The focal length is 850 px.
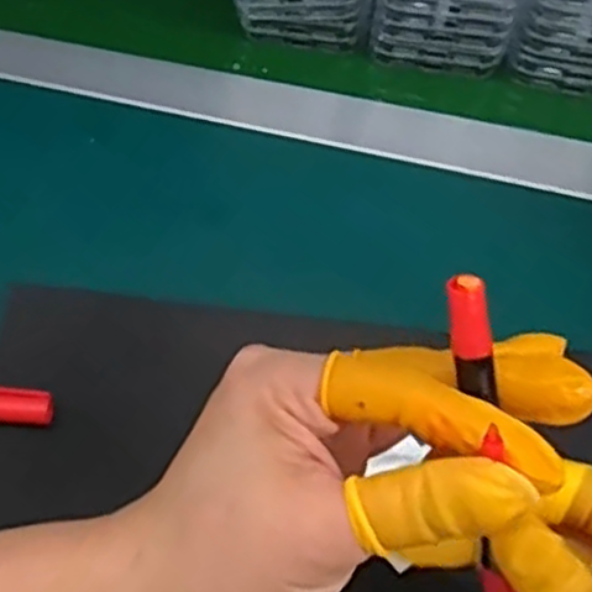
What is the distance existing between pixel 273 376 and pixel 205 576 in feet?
0.177

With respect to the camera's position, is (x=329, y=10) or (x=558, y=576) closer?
(x=558, y=576)

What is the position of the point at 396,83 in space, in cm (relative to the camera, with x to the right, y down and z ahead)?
(6.4, -13.9, 54.9)

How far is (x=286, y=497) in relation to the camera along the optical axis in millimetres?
230

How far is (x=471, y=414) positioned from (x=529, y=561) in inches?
1.82

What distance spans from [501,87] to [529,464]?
35.8 cm

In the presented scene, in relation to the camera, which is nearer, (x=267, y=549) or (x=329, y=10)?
(x=267, y=549)

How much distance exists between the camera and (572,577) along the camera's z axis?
0.252m

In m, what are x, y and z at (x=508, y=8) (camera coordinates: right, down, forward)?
(0.118, -0.163, 0.479)

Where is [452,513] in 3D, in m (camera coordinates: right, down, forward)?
(0.036, 0.051, 0.226)

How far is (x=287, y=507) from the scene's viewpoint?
230 millimetres

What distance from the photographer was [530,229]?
0.503 metres

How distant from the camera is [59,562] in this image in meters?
0.252

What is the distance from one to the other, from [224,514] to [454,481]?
0.191 feet

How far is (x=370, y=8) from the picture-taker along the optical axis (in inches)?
19.90

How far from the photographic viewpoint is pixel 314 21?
1.664 ft

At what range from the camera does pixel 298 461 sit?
0.785 feet

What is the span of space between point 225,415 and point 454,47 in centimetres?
33.8

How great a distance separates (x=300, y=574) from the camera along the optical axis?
0.233 meters

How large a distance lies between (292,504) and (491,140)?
353 mm
